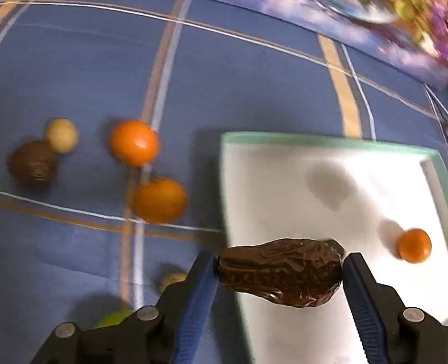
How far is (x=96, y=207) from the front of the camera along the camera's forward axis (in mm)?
199

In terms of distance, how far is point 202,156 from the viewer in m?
0.240

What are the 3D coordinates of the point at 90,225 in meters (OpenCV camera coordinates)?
(-0.097, 0.030, 0.193)

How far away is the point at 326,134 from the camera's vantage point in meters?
0.285

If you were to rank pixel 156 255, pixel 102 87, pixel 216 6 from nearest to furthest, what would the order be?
pixel 156 255, pixel 102 87, pixel 216 6

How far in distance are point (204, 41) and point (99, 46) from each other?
113 millimetres

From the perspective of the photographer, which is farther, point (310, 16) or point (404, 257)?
point (310, 16)

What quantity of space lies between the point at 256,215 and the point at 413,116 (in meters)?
0.318

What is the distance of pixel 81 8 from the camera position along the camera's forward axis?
0.867ft

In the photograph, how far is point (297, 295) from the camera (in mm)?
109

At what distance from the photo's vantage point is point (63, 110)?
21.7 cm

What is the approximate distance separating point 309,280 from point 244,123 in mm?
181

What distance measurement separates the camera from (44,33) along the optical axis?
23.8cm

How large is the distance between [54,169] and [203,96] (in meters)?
0.144

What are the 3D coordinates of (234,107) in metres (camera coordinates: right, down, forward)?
(0.008, -0.070, 0.266)

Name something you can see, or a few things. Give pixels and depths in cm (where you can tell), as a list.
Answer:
- pale small fruit (61, 134): 19.3 cm
- dark round fruit (33, 162): 17.2 cm
- greenish fruit (113, 319)
- dark brown wrinkled fruit (282, 276): 11.0 cm

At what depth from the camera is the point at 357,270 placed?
9.2cm

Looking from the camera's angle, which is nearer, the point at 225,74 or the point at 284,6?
the point at 225,74
